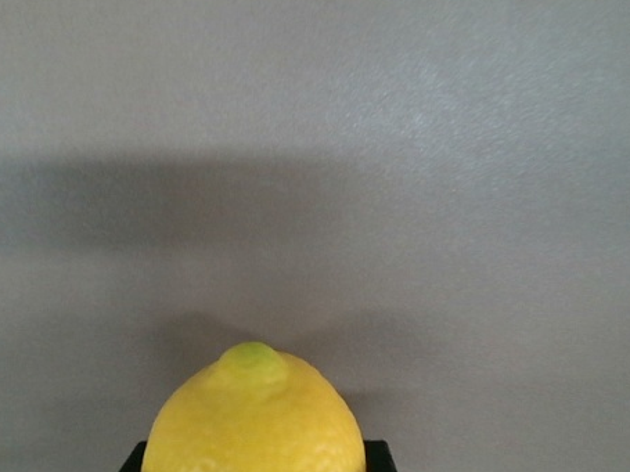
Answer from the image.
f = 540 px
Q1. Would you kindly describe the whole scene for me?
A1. A yellow lemon with a greenish tip is partly visible at the bottom of the view, with a black part showing on each side of it. Behind it is a plain grey surface with soft shadows and a faint sheen towards the upper right.

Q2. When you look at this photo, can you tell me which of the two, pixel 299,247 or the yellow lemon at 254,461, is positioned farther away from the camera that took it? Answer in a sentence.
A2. Checking pixel 299,247 against the yellow lemon at 254,461, the farther from the camera turns out to be pixel 299,247.

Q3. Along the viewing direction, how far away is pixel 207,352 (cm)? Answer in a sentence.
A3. From the lens, pixel 207,352 is about 18.2 cm away.

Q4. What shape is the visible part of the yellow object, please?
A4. Rounded, with a small nub on top.

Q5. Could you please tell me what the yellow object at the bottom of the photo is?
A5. It is a lemon.

